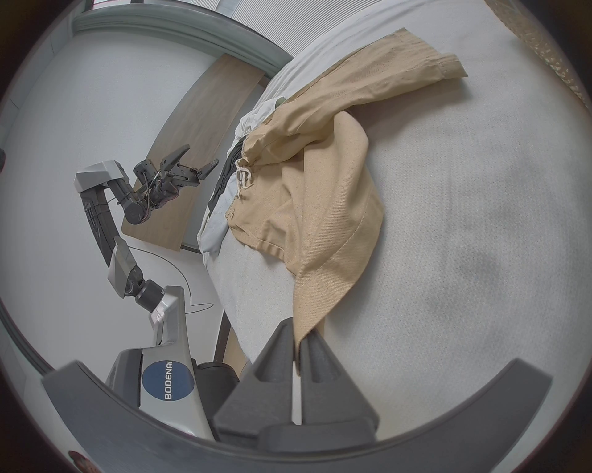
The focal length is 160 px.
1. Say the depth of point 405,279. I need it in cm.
8.4
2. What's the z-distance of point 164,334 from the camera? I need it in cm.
24.8
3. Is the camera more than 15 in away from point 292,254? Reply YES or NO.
NO
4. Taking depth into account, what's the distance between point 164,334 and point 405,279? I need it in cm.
42.7
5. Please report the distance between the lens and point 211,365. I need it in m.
0.246
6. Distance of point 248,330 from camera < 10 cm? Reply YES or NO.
NO
